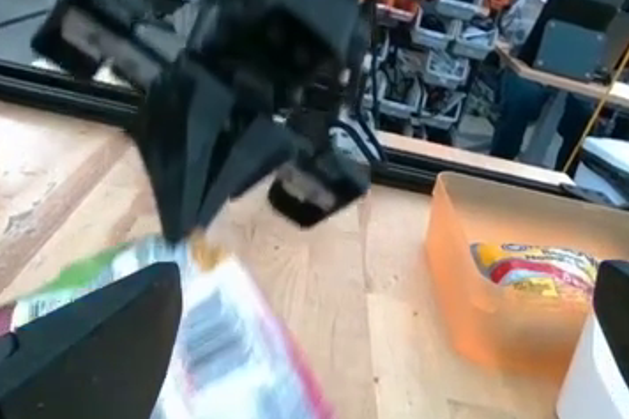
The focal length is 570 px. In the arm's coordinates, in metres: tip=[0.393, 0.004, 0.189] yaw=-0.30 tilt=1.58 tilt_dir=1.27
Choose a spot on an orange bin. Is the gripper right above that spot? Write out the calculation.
Orange bin: pixel (511, 329)
Spot straight below the gripper: below the image
Error right in the image ≈ 0.144 m
Error up in the image ≈ 0.228 m
Image right, in the arm's axes = (cos(yaw), sin(yaw)) = (cos(-0.30), sin(-0.30)) = (0.955, -0.296)
Image up, in the arm's axes = (-sin(yaw), cos(yaw)) = (0.296, 0.955)
Move = error right * image right + error up * image up = 0.144 * (0.955, -0.296) + 0.228 * (0.296, 0.955) = (0.205, 0.175) m
Target = tip + move = (0.393, 0.004) + (0.205, 0.175) = (0.598, 0.179) m
Length of the move = sqrt(0.205^2 + 0.175^2) = 0.270 m
Lined up (within 0.02 m)? 0.270 >= 0.02, so no
